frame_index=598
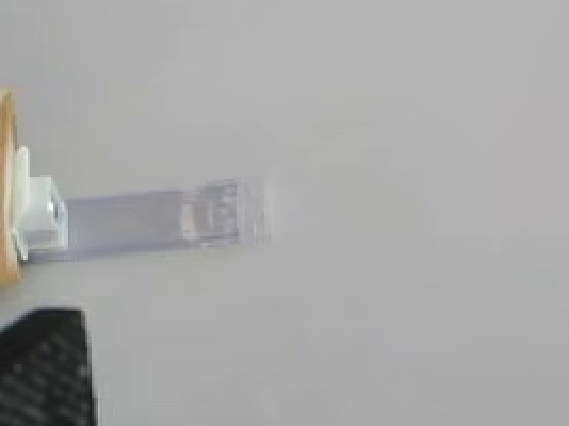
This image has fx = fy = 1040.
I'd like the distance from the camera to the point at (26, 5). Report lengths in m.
0.631 meters

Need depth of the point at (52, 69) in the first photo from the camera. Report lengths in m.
0.609 meters

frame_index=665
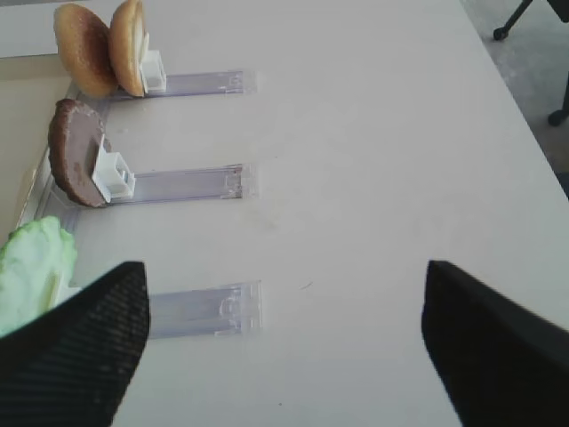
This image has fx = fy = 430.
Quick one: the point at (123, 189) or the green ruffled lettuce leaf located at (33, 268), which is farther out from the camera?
the point at (123, 189)

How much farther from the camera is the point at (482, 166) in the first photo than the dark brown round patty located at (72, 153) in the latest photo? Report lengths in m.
0.224 meters

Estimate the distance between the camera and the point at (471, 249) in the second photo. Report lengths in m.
0.358 meters

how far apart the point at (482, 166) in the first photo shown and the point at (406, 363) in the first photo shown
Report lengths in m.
0.119 meters

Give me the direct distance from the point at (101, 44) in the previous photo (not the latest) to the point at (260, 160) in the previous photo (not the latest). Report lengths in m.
0.122 meters

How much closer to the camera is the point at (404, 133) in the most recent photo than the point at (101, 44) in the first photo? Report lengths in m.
0.174 meters

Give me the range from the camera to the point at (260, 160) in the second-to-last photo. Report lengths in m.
0.572 meters

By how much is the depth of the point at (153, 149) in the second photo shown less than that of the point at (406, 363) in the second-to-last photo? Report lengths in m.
0.076 meters

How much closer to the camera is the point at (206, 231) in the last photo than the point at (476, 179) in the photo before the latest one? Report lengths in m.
0.179 meters

